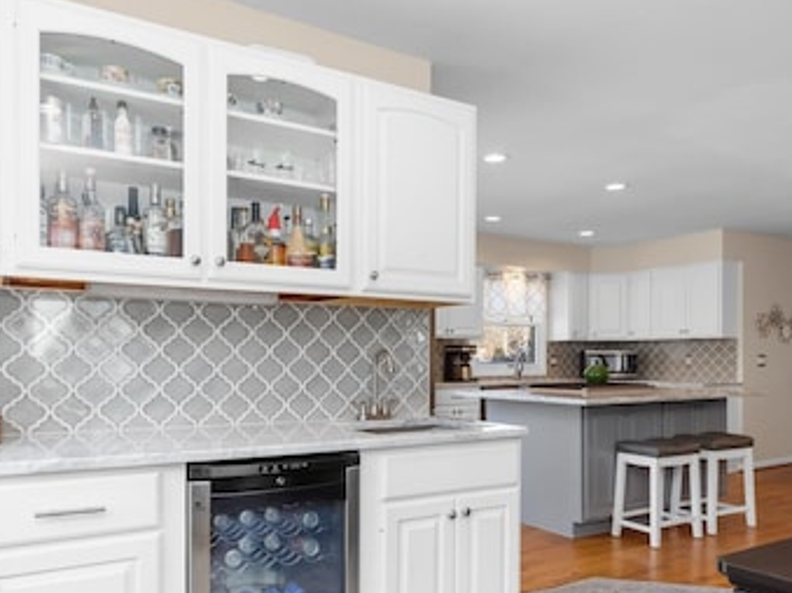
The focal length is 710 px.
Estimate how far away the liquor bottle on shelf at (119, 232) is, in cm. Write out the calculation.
Edge pixels: (121, 205), (121, 253)
True span: about 14.9 cm
Span in pixels = 253 - 205 = 48 px
Depth = focal length * true span / span in pixels = 710 * 14.9 / 48 = 220.4 cm
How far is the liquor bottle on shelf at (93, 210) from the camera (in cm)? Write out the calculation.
Edge pixels: (92, 168), (92, 250)
True span: about 25.0 cm
Span in pixels = 250 - 168 = 82 px
Depth = focal length * true span / span in pixels = 710 * 25.0 / 82 = 216.5 cm
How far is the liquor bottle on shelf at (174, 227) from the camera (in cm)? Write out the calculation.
Edge pixels: (174, 197), (174, 257)
True span: about 19.1 cm
Span in pixels = 257 - 197 = 60 px
Depth = focal length * true span / span in pixels = 710 * 19.1 / 60 = 226.0 cm
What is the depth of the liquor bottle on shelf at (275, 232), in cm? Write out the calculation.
Edge pixels: (275, 206), (277, 265)
True span: about 20.6 cm
Span in pixels = sqrt((277 - 275)^2 + (265 - 206)^2) = 59 px
Depth = focal length * true span / span in pixels = 710 * 20.6 / 59 = 247.9 cm
